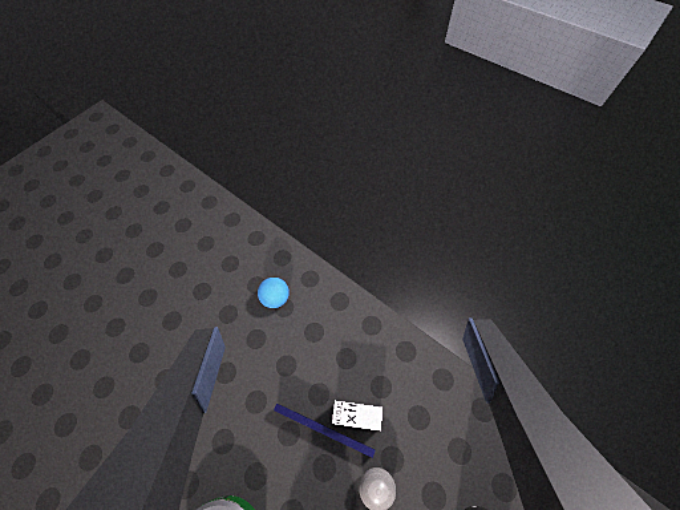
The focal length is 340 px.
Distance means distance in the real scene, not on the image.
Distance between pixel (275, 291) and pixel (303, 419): 16.0 cm
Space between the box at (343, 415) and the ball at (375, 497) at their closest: 3.7 cm
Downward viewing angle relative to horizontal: 63°
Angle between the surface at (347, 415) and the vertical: 90°
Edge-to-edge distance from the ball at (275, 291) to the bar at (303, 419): 12.2 cm
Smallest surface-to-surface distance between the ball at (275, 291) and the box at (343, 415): 14.4 cm
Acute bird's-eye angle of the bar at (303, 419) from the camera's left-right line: 23°
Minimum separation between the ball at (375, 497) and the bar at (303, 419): 1.0 cm
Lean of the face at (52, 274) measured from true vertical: 90°
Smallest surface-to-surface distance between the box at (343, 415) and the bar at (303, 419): 0.6 cm
